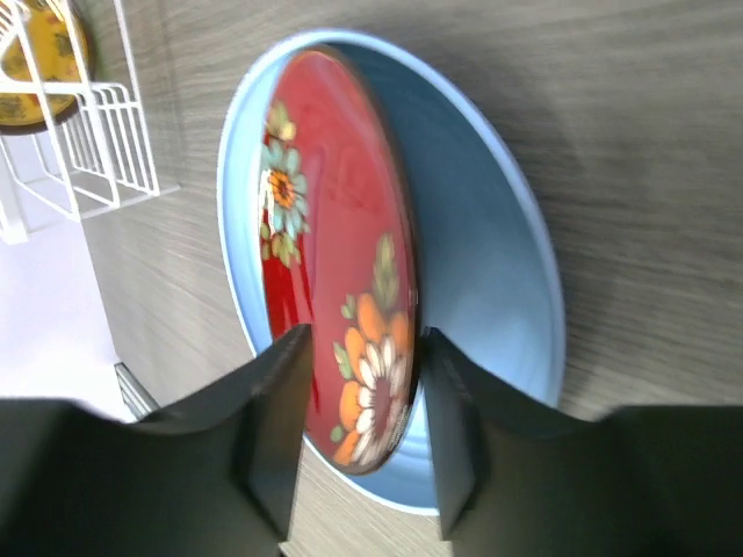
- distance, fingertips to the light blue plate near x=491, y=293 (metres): 0.047
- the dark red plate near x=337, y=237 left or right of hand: left
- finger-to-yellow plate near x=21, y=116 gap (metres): 0.433
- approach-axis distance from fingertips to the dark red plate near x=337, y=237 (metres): 0.040
